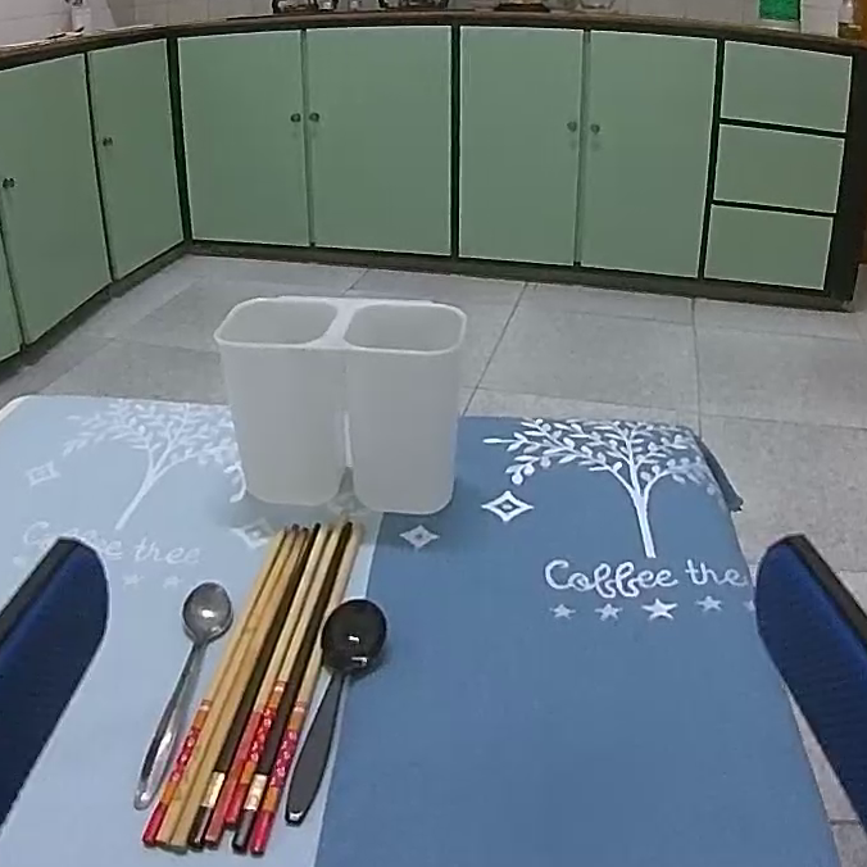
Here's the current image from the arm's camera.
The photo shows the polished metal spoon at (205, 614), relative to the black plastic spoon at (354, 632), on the left.
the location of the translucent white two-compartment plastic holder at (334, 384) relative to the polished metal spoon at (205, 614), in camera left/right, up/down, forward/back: 0.067 metres to the right, 0.126 metres up and 0.065 metres forward
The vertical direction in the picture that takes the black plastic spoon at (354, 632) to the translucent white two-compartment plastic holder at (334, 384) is up.
